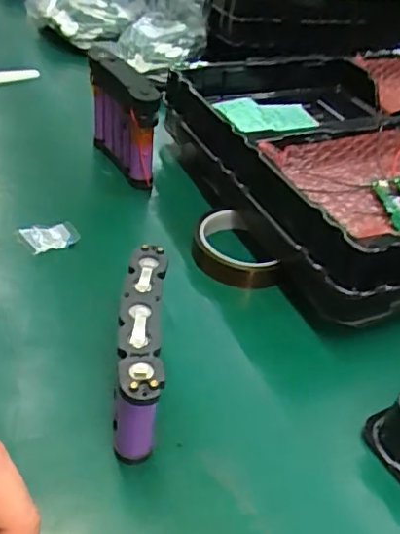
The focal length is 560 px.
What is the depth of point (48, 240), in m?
0.48
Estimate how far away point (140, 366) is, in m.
0.34
